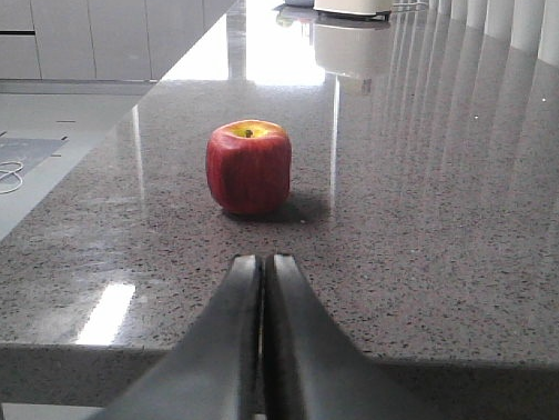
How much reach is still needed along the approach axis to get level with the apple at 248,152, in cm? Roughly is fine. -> 27
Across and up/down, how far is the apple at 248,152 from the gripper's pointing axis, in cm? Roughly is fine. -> 1 left; 7 down
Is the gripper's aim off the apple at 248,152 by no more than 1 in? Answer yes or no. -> No
